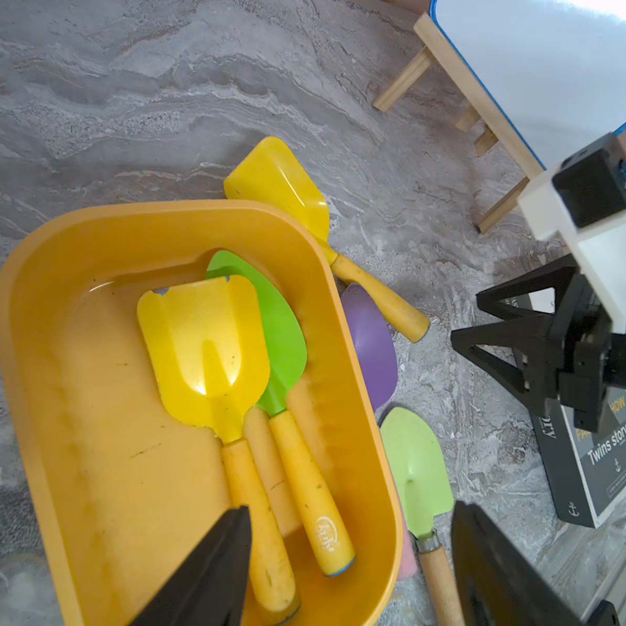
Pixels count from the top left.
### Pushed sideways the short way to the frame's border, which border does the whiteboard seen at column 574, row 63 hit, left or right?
Right

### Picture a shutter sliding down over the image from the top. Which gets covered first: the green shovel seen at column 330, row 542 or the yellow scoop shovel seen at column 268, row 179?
The yellow scoop shovel

